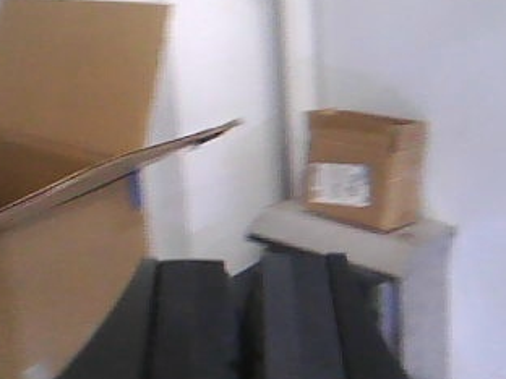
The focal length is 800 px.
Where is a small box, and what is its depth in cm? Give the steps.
Pixel: (365, 156)
Endpoints: (308, 166), (420, 174)
Span in the image = √((420 - 308)² + (174 - 166)²) = 112 px
Physical span ≈ 20.7 cm
Depth = focal length · physical span / span in the image = 800 · 20.7 / 112 = 147.9 cm
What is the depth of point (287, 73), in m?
1.700
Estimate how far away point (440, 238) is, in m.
1.471
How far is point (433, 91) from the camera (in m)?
1.450
